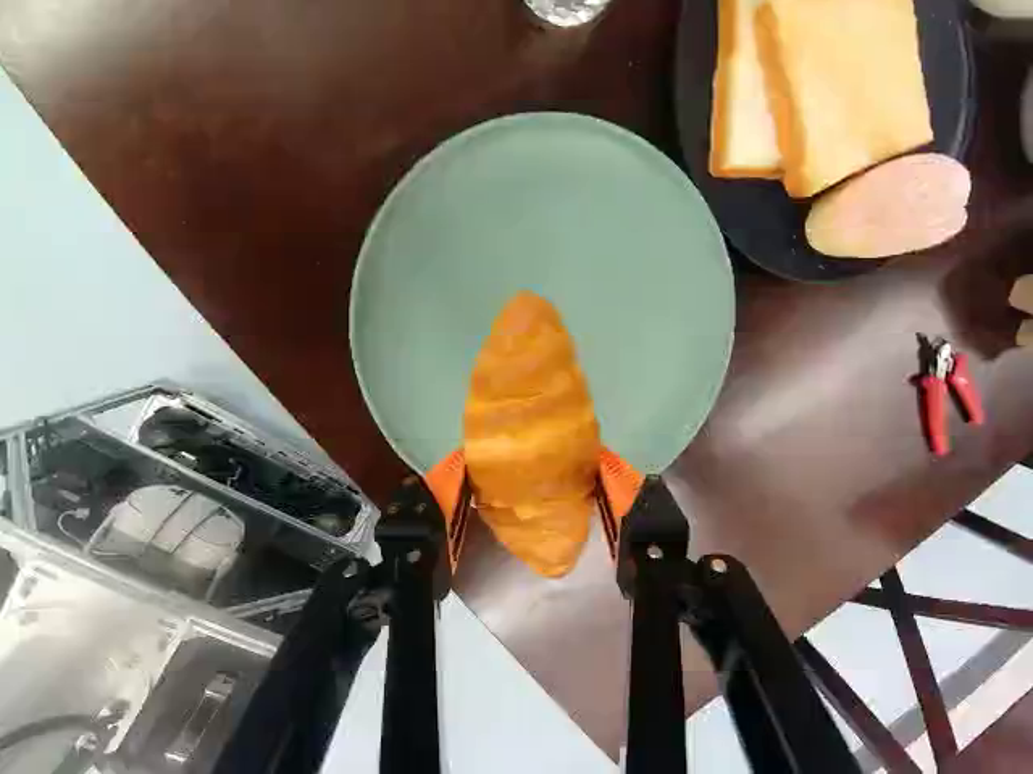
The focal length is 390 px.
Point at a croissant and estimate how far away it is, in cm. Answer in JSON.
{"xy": [533, 428], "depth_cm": 15.9}
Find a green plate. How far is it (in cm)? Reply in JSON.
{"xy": [630, 242], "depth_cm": 26.2}
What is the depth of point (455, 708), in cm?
127.8
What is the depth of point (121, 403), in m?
0.719
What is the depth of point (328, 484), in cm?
95.1
